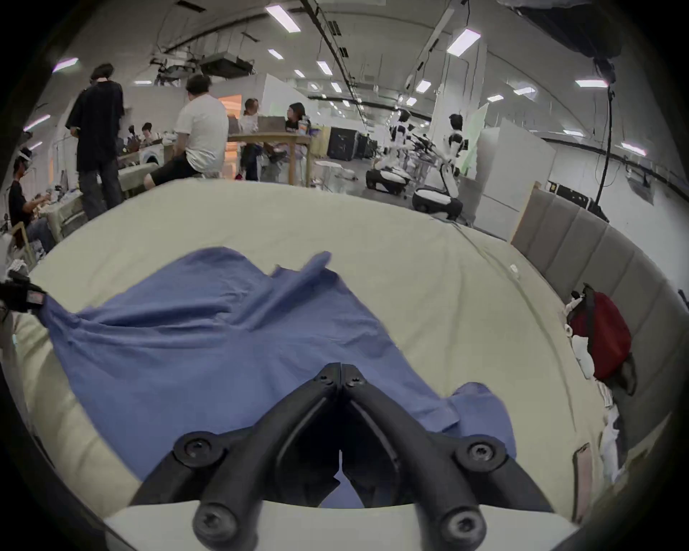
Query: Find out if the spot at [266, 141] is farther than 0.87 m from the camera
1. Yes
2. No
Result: 1
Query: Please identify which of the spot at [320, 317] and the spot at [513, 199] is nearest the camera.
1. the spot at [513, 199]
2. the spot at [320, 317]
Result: 2
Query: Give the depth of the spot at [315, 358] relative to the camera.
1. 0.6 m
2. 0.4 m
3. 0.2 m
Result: 3
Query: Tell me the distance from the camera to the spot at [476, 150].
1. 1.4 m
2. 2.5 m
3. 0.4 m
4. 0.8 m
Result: 2
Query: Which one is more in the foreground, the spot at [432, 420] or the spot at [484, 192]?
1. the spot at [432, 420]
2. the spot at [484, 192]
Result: 1
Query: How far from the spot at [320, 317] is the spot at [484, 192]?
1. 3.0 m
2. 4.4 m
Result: 1
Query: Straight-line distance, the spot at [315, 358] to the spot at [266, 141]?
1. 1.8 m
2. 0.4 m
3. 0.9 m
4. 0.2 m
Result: 1
